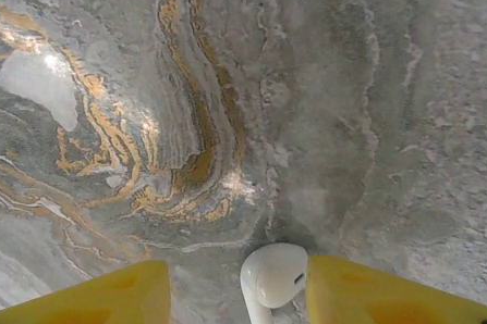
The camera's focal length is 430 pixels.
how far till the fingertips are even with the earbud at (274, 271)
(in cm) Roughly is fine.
1
